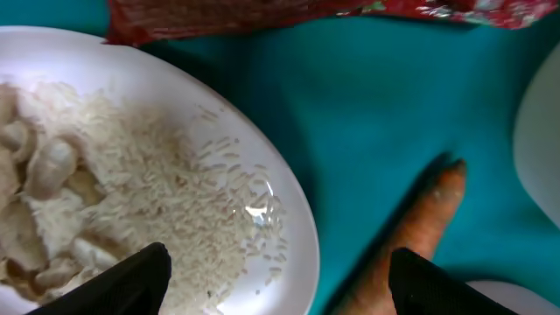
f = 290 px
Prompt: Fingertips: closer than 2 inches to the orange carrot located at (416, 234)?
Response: No.

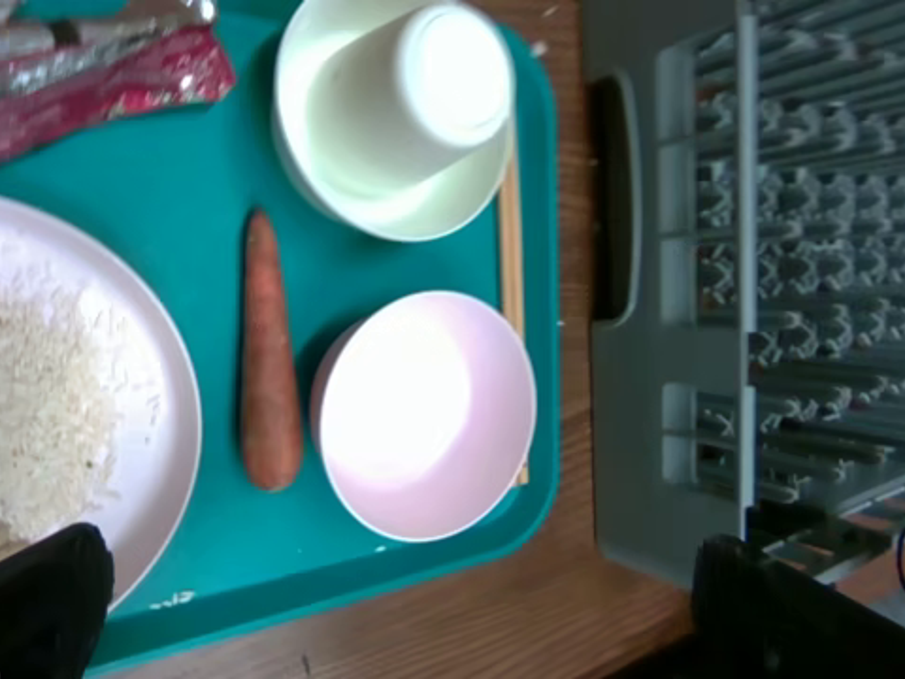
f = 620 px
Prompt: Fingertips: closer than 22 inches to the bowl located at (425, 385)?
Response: Yes.

